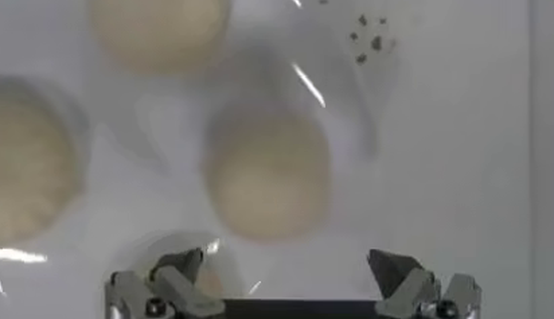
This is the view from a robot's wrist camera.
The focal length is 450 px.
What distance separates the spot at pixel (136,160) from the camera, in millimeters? 276 mm
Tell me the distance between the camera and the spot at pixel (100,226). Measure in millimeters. 270 mm
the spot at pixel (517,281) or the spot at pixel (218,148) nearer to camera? the spot at pixel (218,148)
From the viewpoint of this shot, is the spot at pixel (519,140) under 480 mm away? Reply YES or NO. YES
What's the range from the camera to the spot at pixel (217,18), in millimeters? 283 mm
